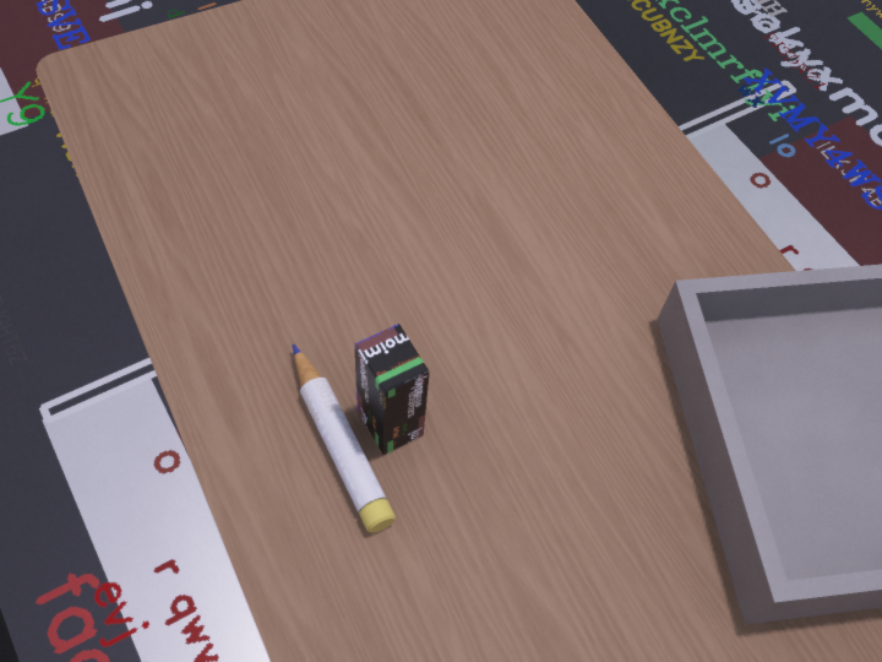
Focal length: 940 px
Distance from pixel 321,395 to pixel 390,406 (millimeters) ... 45 mm
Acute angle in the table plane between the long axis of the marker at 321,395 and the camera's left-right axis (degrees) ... 63 deg
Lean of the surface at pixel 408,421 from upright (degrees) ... 0 deg
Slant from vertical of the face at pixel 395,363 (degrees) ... 90 deg
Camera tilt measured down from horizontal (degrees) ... 59 deg
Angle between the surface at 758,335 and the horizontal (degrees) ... 0 deg
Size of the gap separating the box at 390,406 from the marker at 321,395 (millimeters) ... 6 mm
